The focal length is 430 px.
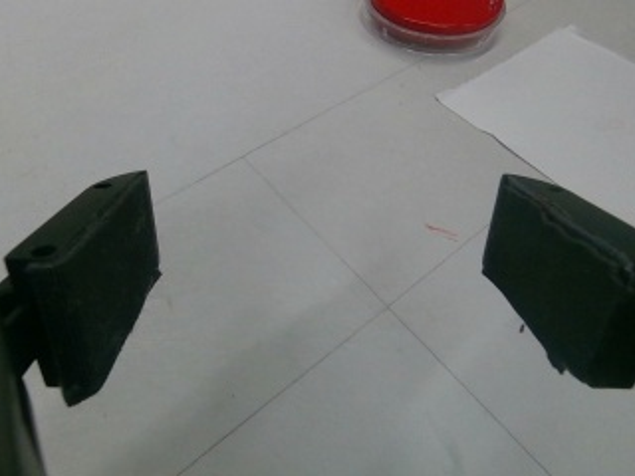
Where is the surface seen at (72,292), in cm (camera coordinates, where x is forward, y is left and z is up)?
(6.8, 4.0, -0.9)

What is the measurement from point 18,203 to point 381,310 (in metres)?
0.153

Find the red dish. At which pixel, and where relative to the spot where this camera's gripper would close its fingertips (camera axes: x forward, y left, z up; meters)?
[437, 22], offset (0.124, -0.065, 0.110)

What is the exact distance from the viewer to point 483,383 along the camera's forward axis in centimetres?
14.5

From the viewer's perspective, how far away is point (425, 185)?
0.190 metres

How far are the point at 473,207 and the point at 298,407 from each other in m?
0.109

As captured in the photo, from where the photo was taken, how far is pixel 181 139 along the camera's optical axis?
0.196 metres

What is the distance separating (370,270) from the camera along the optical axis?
0.542 feet

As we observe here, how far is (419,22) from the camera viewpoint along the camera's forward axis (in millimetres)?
231

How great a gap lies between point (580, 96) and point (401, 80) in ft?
0.300

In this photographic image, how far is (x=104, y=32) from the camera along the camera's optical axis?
238 mm

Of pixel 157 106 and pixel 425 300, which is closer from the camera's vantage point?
pixel 425 300

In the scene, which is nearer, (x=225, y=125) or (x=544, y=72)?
(x=225, y=125)

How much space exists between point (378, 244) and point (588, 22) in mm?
212

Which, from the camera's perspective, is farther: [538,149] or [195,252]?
[538,149]

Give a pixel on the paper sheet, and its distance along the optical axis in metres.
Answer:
(598, 127), 0.215 metres

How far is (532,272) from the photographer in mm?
89

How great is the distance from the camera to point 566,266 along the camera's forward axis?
8.0 cm

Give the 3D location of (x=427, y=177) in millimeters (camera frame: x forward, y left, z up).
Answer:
(192, -48, 27)
